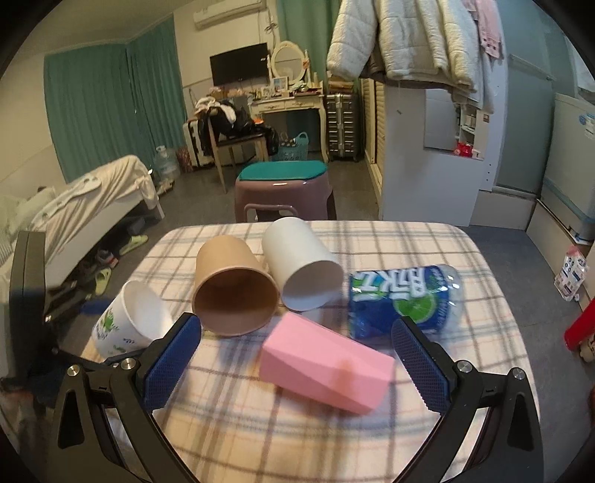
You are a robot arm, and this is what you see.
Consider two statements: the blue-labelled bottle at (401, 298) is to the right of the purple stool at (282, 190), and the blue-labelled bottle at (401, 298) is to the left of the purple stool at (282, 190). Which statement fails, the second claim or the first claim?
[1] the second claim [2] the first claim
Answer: 1
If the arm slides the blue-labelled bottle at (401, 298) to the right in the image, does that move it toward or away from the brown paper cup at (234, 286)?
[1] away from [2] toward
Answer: 1
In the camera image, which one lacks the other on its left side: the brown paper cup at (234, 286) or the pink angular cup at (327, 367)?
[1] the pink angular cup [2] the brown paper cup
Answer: 2
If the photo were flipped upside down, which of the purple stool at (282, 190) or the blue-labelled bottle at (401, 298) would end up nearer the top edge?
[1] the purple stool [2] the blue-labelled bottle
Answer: 2
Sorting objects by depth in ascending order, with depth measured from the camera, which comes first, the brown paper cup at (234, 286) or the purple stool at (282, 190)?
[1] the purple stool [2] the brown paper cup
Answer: 2
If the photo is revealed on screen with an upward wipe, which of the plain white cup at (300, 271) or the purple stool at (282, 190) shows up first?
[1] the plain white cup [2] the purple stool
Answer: 1
